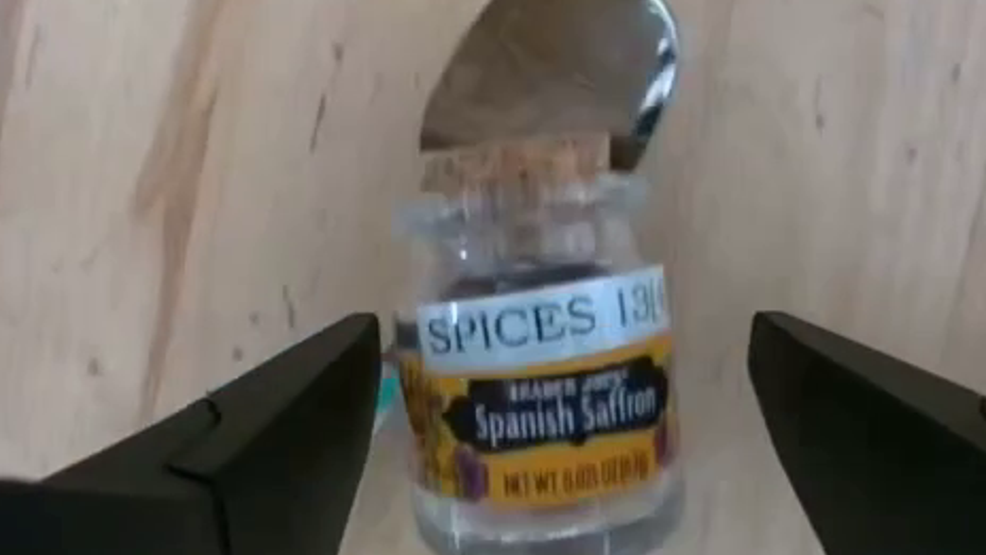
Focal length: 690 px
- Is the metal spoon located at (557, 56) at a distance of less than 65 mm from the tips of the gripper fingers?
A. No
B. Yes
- B
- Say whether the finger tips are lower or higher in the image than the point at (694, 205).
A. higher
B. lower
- B
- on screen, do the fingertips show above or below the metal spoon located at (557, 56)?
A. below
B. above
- A
